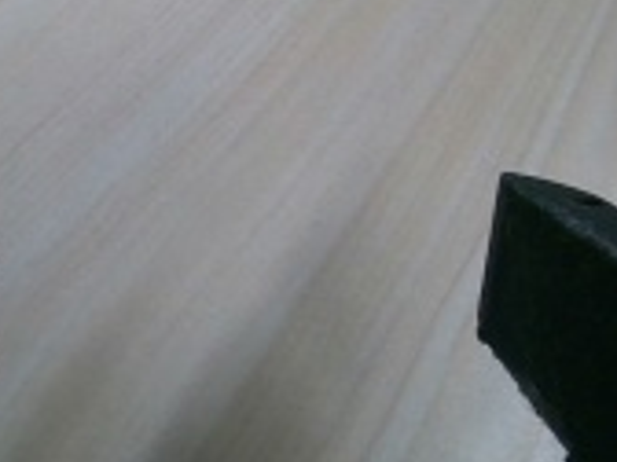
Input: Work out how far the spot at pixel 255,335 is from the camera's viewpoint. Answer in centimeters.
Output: 13.9 cm
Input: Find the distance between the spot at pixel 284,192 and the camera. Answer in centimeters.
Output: 15.0 cm
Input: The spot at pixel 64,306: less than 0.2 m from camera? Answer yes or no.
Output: Yes
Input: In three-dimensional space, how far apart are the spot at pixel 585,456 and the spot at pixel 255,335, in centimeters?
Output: 6.3 cm
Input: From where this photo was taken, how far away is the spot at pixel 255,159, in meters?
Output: 0.152 m
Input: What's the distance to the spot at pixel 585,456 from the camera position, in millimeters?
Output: 88 mm
